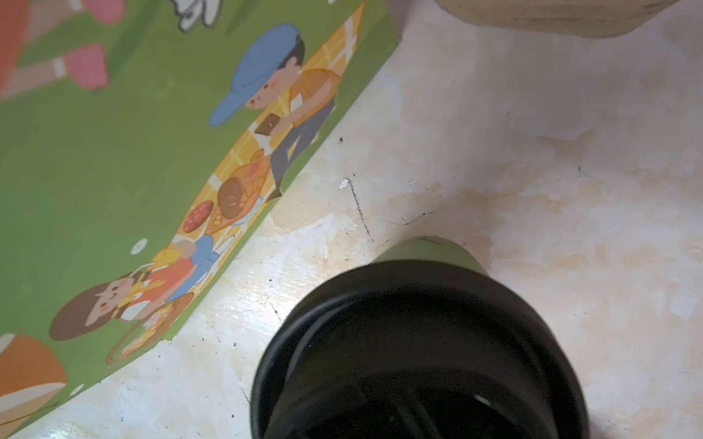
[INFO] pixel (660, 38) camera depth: 0.168 meters
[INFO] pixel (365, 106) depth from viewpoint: 0.206 meters
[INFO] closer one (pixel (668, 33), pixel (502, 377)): pixel (502, 377)
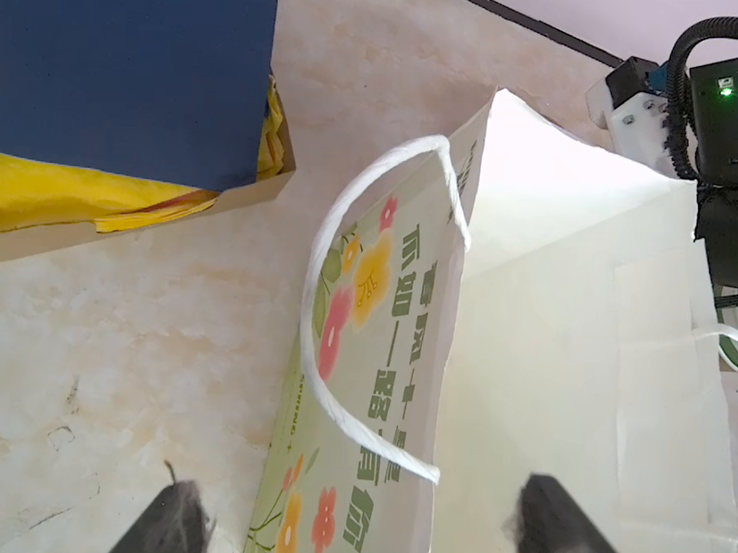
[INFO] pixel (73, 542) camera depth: 0.354 meters
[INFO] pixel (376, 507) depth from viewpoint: 0.233 meters
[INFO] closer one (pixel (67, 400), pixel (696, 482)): pixel (696, 482)
